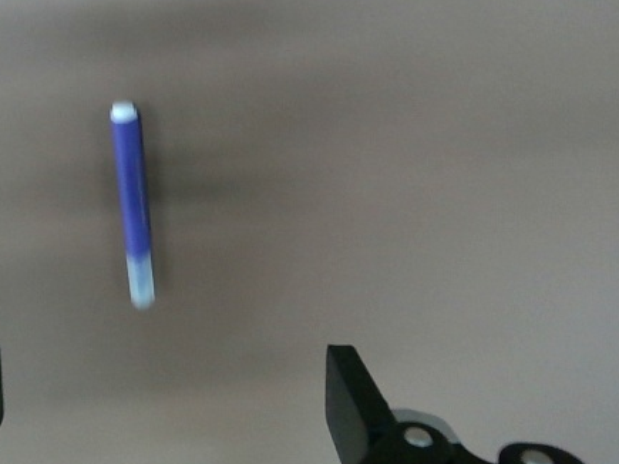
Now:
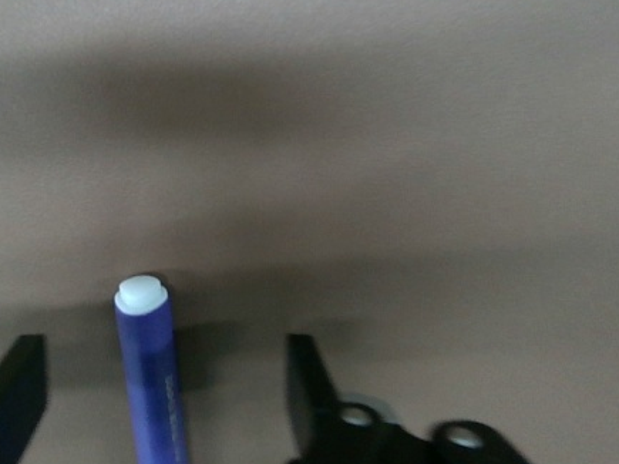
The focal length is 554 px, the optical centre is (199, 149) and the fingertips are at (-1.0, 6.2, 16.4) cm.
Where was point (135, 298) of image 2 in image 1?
[121, 114]
